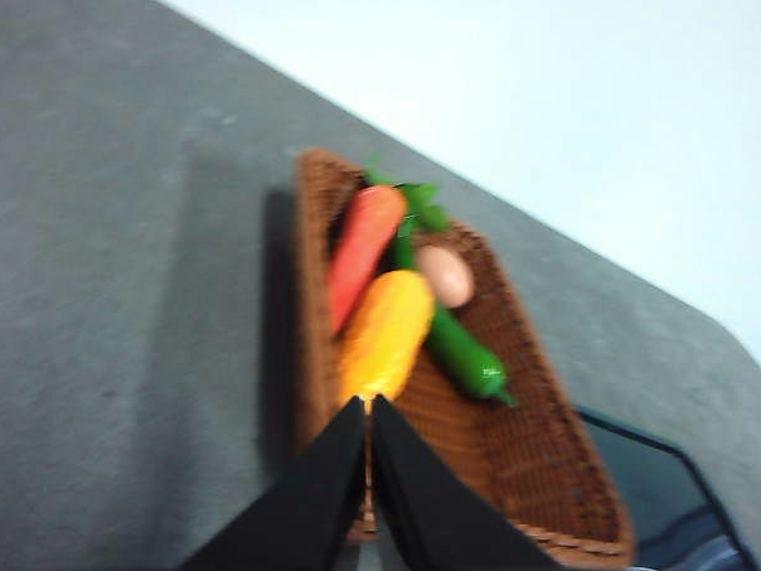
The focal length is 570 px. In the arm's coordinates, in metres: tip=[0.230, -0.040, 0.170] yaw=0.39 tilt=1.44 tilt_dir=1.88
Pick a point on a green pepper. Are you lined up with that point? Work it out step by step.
Green pepper: pixel (463, 352)
Where the gripper would land if lowered straight down: below the picture
Offset right in the picture ≈ 0.135 m
Offset up in the picture ≈ 0.226 m
Picture right, in the arm's axes = (cos(yaw), sin(yaw)) = (cos(0.39), sin(0.39)) = (0.925, 0.380)
Picture up, in the arm's axes = (-sin(yaw), cos(yaw)) = (-0.380, 0.925)
Move = offset right * picture right + offset up * picture up = 0.135 * (0.925, 0.380) + 0.226 * (-0.380, 0.925) = (0.039, 0.260) m
Target = tip + move = (0.230, -0.040) + (0.039, 0.260) = (0.269, 0.220) m
Distance to move = sqrt(0.039^2 + 0.260^2) = 0.263 m
Lined up (within 0.02 m)? 0.263 >= 0.02, so no
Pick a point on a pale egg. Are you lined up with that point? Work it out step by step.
Pale egg: pixel (446, 276)
Where the gripper would land if lowered straight down: below the picture
Offset right in the picture ≈ 0.123 m
Offset up in the picture ≈ 0.303 m
Picture right, in the arm's axes = (cos(yaw), sin(yaw)) = (cos(0.39), sin(0.39)) = (0.925, 0.380)
Picture up, in the arm's axes = (-sin(yaw), cos(yaw)) = (-0.380, 0.925)
Move = offset right * picture right + offset up * picture up = 0.123 * (0.925, 0.380) + 0.303 * (-0.380, 0.925) = (-0.001, 0.327) m
Target = tip + move = (0.230, -0.040) + (-0.001, 0.327) = (0.229, 0.287) m
Distance to move = sqrt((-0.001)^2 + 0.327^2) = 0.327 m
Lined up (within 0.02 m)? 0.327 >= 0.02, so no
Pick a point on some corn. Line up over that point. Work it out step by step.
Corn: pixel (387, 335)
Where the gripper would land if lowered straight down: below the picture
Offset right in the picture ≈ 0.061 m
Offset up in the picture ≈ 0.172 m
Picture right, in the arm's axes = (cos(yaw), sin(yaw)) = (cos(0.39), sin(0.39)) = (0.925, 0.380)
Picture up, in the arm's axes = (-sin(yaw), cos(yaw)) = (-0.380, 0.925)
Move = offset right * picture right + offset up * picture up = 0.061 * (0.925, 0.380) + 0.172 * (-0.380, 0.925) = (-0.009, 0.182) m
Target = tip + move = (0.230, -0.040) + (-0.009, 0.182) = (0.221, 0.142) m
Distance to move = sqrt((-0.009)^2 + 0.182^2) = 0.182 m
Already lined up (within 0.02 m)? 0.182 >= 0.02, so no
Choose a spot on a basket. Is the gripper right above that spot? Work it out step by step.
Basket: pixel (529, 463)
Where the gripper would land if lowered straight down: below the picture
Offset right in the picture ≈ 0.185 m
Offset up in the picture ≈ 0.162 m
Picture right, in the arm's axes = (cos(yaw), sin(yaw)) = (cos(0.39), sin(0.39)) = (0.925, 0.380)
Picture up, in the arm's axes = (-sin(yaw), cos(yaw)) = (-0.380, 0.925)
Move = offset right * picture right + offset up * picture up = 0.185 * (0.925, 0.380) + 0.162 * (-0.380, 0.925) = (0.110, 0.220) m
Target = tip + move = (0.230, -0.040) + (0.110, 0.220) = (0.340, 0.180) m
Distance to move = sqrt(0.110^2 + 0.220^2) = 0.246 m
Lined up (within 0.02 m)? 0.246 >= 0.02, so no
